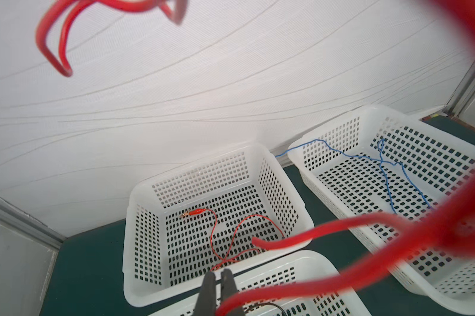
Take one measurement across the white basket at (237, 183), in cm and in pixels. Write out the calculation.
True size ≈ 35.5 cm
Edges: (123, 252), (293, 185)
Size in the image = √((293 − 123)² + (252 − 185)²) = 183 px
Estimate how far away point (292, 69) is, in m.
0.40
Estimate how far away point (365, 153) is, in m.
0.52
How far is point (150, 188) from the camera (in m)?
0.51
